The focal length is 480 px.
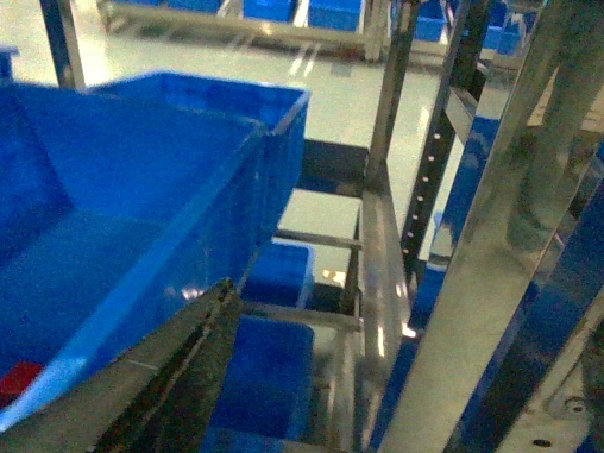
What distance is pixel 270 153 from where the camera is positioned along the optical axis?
587 mm

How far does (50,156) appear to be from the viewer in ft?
1.87

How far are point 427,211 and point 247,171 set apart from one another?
51.3 cm

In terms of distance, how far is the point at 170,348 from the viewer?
0.08m

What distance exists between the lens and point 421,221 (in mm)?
900

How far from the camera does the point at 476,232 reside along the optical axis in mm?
193

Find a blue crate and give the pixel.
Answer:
(100, 238)

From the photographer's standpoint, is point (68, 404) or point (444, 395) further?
point (444, 395)

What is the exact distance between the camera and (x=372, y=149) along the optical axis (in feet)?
3.12

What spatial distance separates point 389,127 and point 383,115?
0.085 feet

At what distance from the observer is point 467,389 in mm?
238

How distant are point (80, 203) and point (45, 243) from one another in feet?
0.20

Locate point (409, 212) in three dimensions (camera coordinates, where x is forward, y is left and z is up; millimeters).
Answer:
(900, -202, 25)

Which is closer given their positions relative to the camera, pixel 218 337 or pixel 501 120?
pixel 218 337

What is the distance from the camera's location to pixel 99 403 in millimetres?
66

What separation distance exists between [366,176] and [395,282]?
1.061 ft

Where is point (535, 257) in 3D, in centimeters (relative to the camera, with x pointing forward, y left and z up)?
(19.1, -9.4, -1.3)

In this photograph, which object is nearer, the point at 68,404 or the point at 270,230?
the point at 68,404
